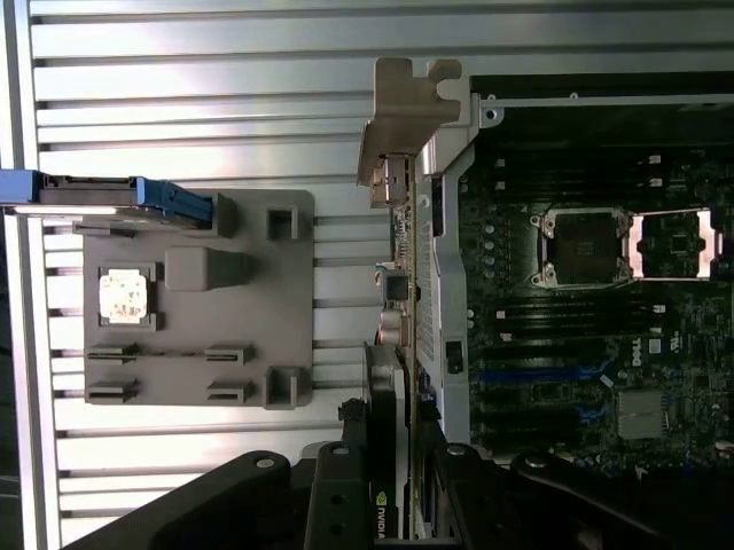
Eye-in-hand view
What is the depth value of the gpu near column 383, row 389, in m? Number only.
0.14
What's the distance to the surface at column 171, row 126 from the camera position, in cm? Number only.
43
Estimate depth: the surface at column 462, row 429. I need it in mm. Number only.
271
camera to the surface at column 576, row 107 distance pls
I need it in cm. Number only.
27
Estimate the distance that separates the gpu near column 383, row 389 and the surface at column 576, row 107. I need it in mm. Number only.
228
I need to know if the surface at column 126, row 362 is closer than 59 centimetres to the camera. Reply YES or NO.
YES
